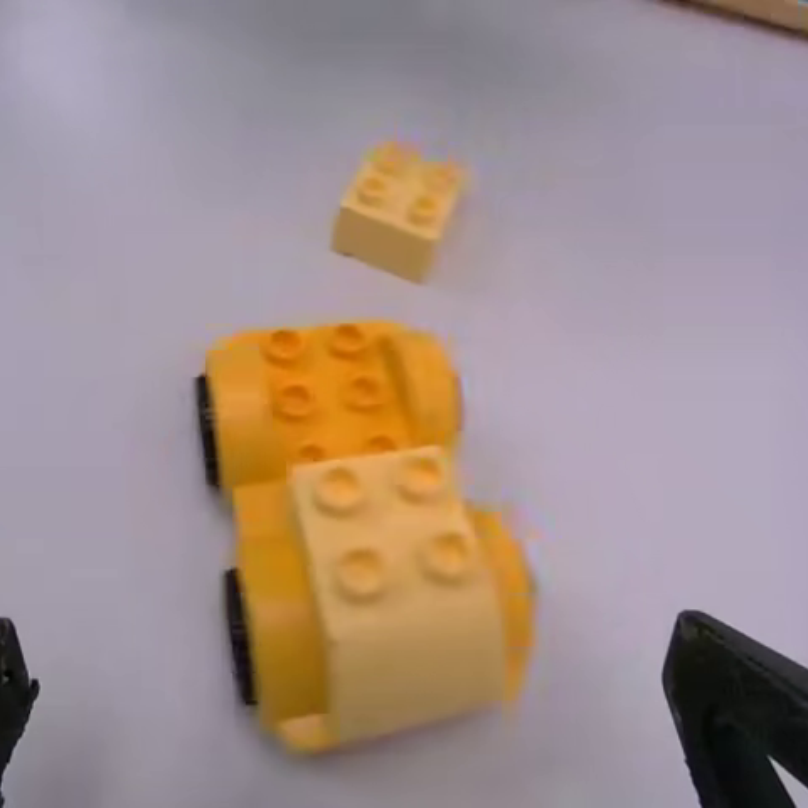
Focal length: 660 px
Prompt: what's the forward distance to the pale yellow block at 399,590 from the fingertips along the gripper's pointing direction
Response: About 20 millimetres, forward only.

